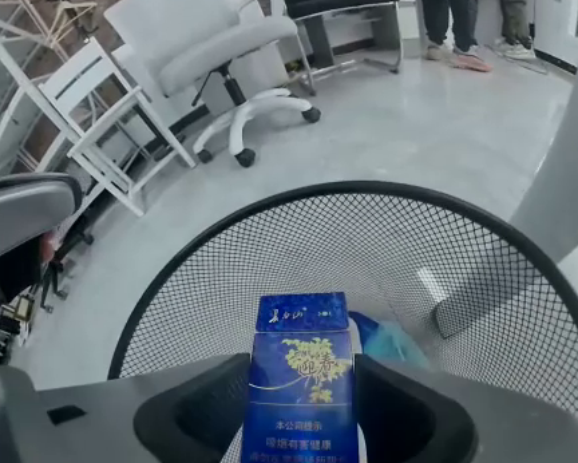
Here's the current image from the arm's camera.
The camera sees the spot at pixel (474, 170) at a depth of 0.380 m.
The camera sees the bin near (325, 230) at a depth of 0.426 m.
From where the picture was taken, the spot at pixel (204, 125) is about 1.455 m away.
